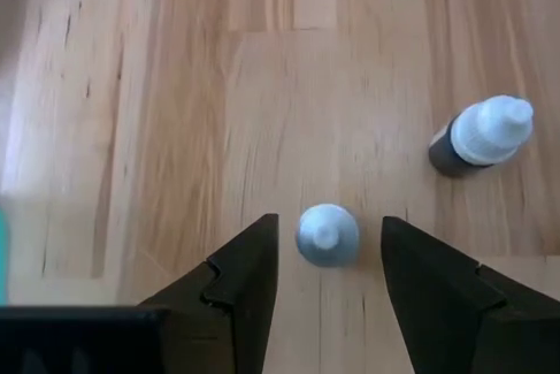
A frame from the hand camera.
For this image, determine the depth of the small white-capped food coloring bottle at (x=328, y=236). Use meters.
0.103m.
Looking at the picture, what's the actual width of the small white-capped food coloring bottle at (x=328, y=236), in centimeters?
1.8cm.
